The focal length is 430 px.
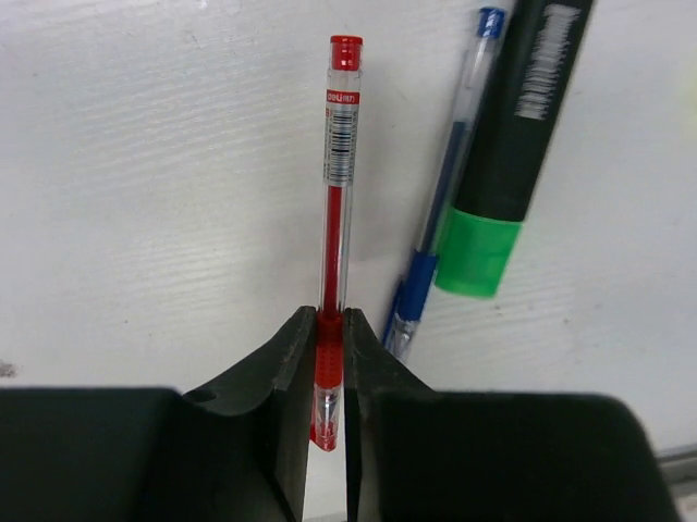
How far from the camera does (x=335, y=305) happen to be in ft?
0.458

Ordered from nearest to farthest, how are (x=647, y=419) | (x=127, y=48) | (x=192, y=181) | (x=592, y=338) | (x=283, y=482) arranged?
(x=283, y=482) → (x=127, y=48) → (x=192, y=181) → (x=592, y=338) → (x=647, y=419)

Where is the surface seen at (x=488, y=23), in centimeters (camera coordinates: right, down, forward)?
(4.5, -7.6, 13.1)

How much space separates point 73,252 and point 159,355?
5.4 centimetres

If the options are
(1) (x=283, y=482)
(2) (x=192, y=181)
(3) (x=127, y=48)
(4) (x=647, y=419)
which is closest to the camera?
(1) (x=283, y=482)

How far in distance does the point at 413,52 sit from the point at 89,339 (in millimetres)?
168

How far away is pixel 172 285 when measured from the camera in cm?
16.8

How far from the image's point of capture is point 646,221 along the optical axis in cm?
17.3

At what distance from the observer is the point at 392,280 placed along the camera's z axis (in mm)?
175

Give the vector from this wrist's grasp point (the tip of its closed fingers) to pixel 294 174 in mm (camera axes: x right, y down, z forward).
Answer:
(-12, -50, 3)

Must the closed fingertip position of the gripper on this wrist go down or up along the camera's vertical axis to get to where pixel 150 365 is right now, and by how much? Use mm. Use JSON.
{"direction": "down", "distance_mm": 26}

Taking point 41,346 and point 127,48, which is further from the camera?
point 41,346

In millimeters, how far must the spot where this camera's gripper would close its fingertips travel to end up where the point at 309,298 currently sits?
29

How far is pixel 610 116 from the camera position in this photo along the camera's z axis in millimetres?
152

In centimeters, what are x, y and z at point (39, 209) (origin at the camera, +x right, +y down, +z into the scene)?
(-10.9, -2.1, 15.0)

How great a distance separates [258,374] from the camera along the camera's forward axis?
8.6 centimetres

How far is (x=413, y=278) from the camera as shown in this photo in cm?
16.7

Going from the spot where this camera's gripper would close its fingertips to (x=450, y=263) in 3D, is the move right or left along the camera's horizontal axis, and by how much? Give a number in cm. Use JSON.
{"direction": "right", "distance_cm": 4.5}

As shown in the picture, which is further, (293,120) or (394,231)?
(394,231)

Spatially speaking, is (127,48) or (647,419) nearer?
(127,48)

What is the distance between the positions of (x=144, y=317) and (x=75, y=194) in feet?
0.177

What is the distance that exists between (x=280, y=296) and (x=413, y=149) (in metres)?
0.077

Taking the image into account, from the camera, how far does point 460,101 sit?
14.3cm

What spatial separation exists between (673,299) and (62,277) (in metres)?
0.262

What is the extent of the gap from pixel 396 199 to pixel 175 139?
0.080 meters

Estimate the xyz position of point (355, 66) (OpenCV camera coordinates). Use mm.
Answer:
(3, -53, 111)

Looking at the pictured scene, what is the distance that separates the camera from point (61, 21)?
0.126 m
